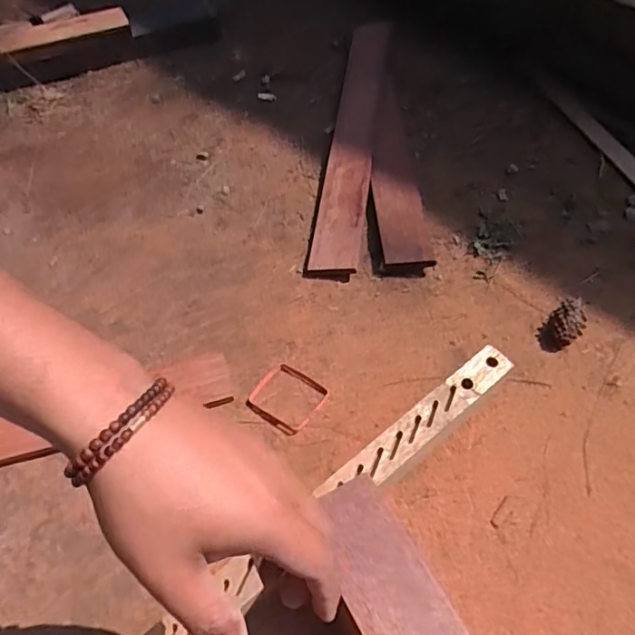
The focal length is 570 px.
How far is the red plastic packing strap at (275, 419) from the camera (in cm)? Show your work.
Edges: (260, 380), (311, 418)
Physical size: about 7.1 cm
Apparent size = sqrt((311 - 260)^2 + (418 - 380)^2) = 64 px
Distance from the camera = focal length * physical size / apparent size = 570 * 7.1 / 64 = 63.2 cm
